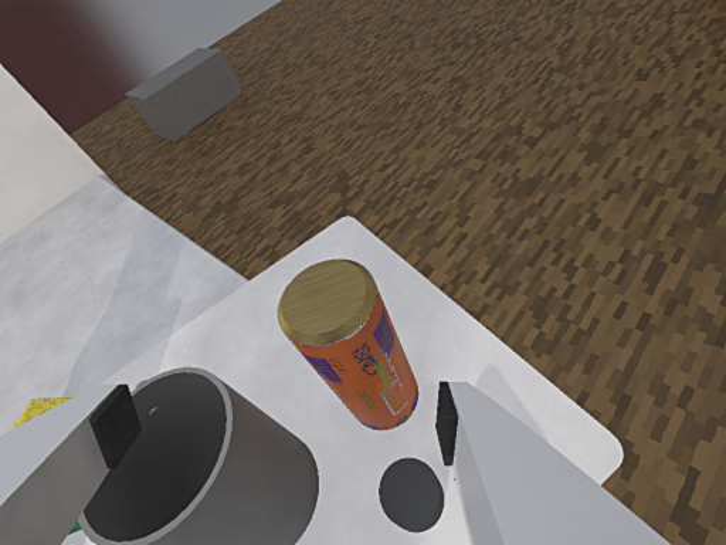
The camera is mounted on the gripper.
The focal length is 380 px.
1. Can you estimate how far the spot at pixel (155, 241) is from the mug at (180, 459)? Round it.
roughly 14in
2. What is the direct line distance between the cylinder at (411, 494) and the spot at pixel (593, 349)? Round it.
roughly 42in
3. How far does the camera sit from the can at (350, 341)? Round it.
roughly 7in
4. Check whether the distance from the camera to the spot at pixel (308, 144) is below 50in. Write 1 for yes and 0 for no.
0
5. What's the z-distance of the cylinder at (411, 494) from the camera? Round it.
roughly 9in
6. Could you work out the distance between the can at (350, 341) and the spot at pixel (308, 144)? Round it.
roughly 89in
